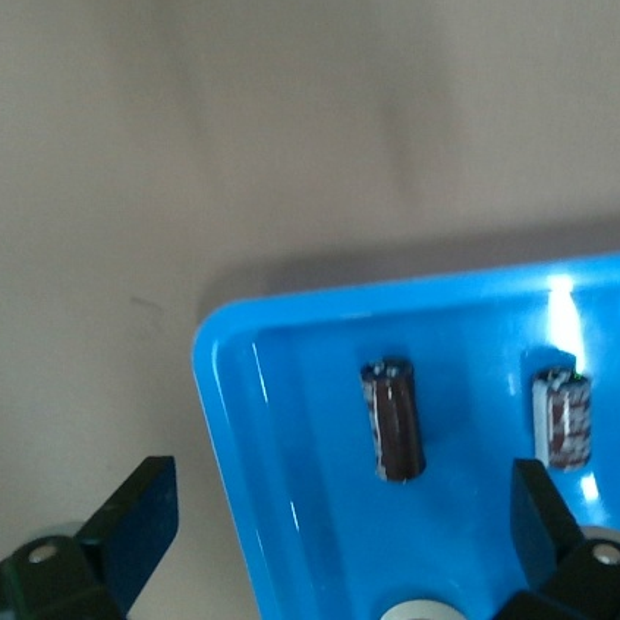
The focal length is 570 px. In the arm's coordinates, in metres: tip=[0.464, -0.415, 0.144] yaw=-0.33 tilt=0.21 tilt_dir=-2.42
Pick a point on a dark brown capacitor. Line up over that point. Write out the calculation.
Dark brown capacitor: at (390, 377)
Going straight down, the gripper lands at: (389, 315)
Gap right in the picture ~ 0.003 m
Gap up in the picture ~ -0.023 m
Picture right, in the arm's axes = (cos(yaw), sin(yaw)) = (cos(-0.33), sin(-0.33)) = (0.946, -0.324)
Picture up, in the arm's axes = (-sin(yaw), cos(yaw)) = (0.324, 0.946)
Move = gap right * picture right + gap up * picture up = 0.003 * (0.946, -0.324) + (-0.023) * (0.324, 0.946) = (-0.005, -0.023) m
New position = tip + move = (0.464, -0.415) + (-0.005, -0.023) = (0.459, -0.438) m
Distance to move = sqrt((-0.005)**2 + (-0.023)**2) = 0.024 m
Lined up before moving (within 0.02 m)? 0.024 >= 0.02, so no
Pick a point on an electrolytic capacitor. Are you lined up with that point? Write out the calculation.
Electrolytic capacitor: at (559, 389)
Going straight down, the gripper lands at: (389, 315)
Gap right in the picture ~ 0.087 m
Gap up in the picture ~ -0.027 m
Picture right, in the arm's axes = (cos(yaw), sin(yaw)) = (cos(-0.33), sin(-0.33)) = (0.946, -0.324)
Picture up, in the arm's axes = (-sin(yaw), cos(yaw)) = (0.324, 0.946)
Move = gap right * picture right + gap up * picture up = 0.087 * (0.946, -0.324) + (-0.027) * (0.324, 0.946) = (0.074, -0.054) m
New position = tip + move = (0.464, -0.415) + (0.074, -0.054) = (0.538, -0.469) m
Distance to move = sqrt(0.074**2 + (-0.054)**2) = 0.092 m
Lined up (within 0.02 m)? 0.092 >= 0.02, so no
